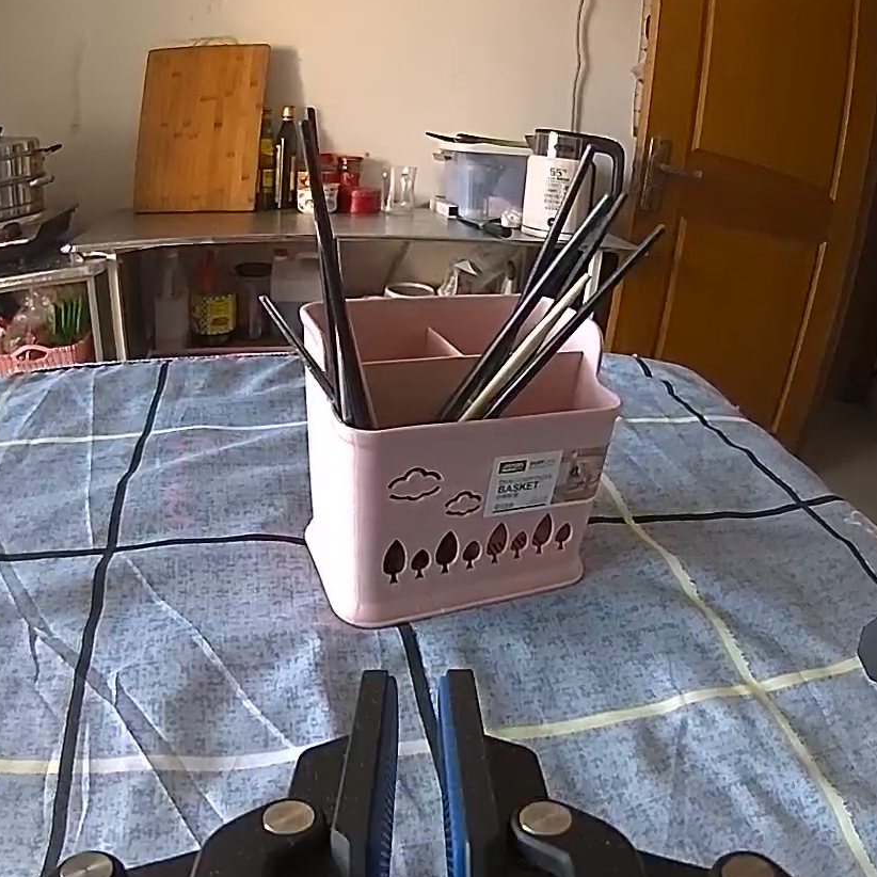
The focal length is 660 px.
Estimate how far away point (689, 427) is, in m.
0.568
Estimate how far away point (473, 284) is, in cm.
161.6
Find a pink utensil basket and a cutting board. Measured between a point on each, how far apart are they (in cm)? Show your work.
Pink utensil basket: pixel (429, 516), depth ~ 31.4 cm
Cutting board: pixel (204, 97), depth ~ 128.2 cm
Gap in the image plane ~ 115.1 cm
Depth gap = 128.2 - 31.4 = 96.8 cm
Straight-line distance = sqrt(gap in the image plane**2 + depth gap**2) = sqrt(115.1**2 + 96.8**2) = 150.4 cm
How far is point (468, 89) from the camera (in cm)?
143.8
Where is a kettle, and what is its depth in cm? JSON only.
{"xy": [553, 160], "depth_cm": 118.5}
